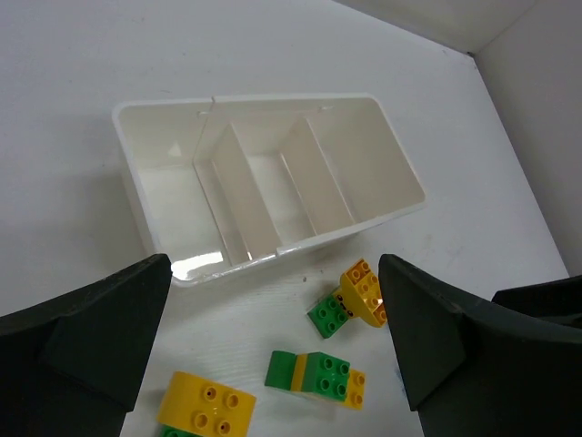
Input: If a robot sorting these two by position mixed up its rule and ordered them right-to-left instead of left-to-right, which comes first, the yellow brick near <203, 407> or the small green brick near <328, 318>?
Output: The small green brick
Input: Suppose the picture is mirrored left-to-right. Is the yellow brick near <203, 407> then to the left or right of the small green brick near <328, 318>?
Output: Right
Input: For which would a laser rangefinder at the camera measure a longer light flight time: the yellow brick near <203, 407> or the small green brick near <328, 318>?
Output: The small green brick
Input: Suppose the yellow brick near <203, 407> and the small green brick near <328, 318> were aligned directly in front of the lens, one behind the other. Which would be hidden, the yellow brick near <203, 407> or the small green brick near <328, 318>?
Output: The small green brick
